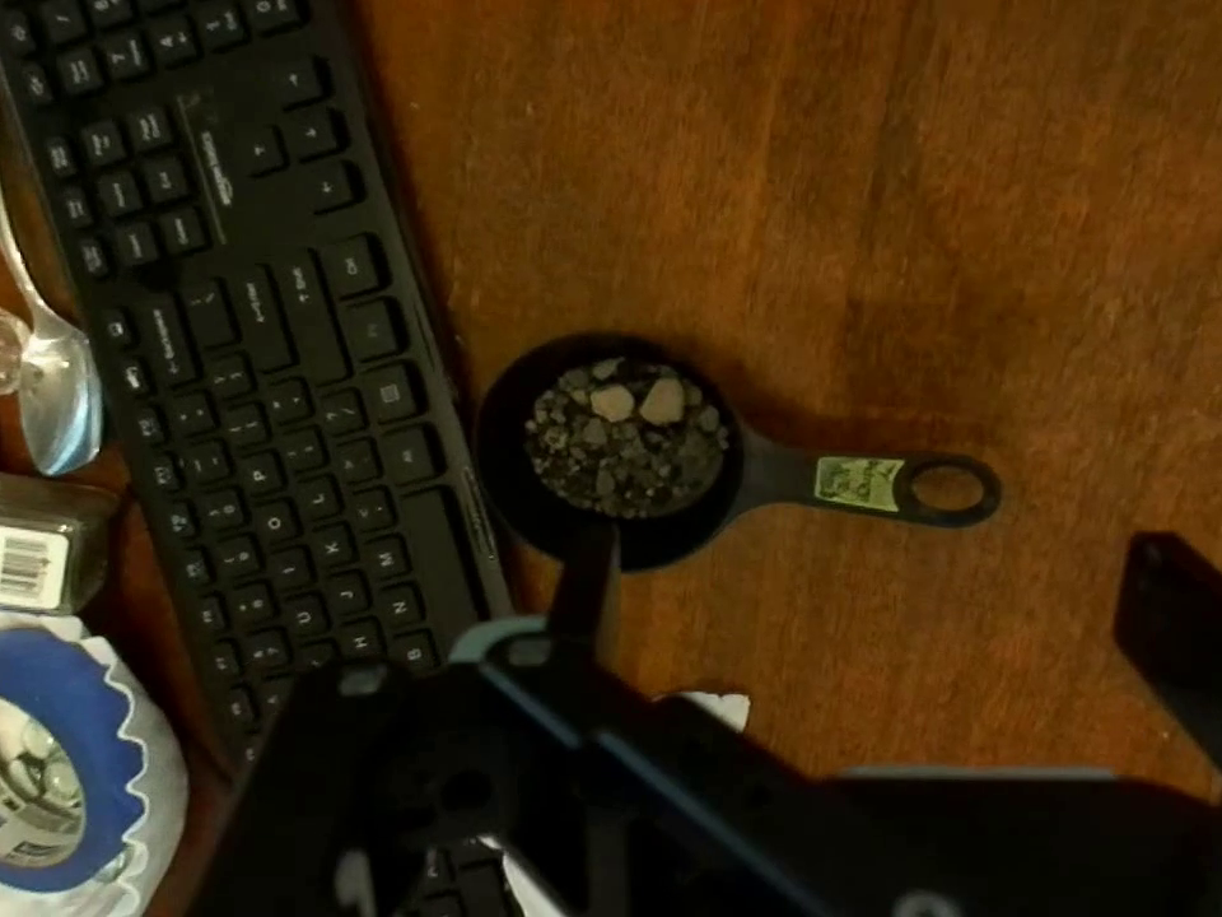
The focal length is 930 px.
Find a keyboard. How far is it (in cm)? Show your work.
Pixel: (187, 106)
Opposite edges: (105, 383), (419, 277)
Span in the image = sqrt((419 - 105)^2 + (383 - 277)^2) = 331 px
Real span ≈ 13.2 cm
Depth = focal length * real span / span in the image = 930 * 13.2 / 331 = 37.1 cm
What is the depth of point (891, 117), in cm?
31.8
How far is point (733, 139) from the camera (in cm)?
32.8
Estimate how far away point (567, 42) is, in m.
0.33
